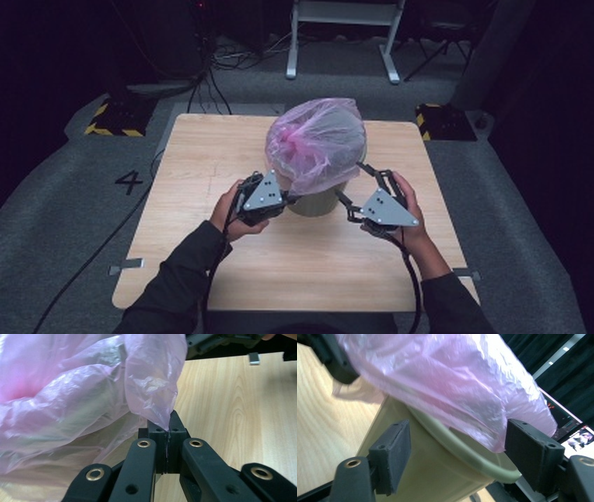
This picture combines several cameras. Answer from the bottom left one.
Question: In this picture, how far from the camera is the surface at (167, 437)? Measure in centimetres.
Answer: 9 centimetres

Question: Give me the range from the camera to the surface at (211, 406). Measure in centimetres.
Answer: 33 centimetres

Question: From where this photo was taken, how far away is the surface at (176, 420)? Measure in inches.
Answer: 4 inches

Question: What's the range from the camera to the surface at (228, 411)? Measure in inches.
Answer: 12 inches

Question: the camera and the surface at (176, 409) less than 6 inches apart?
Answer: no

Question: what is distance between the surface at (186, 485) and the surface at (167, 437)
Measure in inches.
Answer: 1 inch

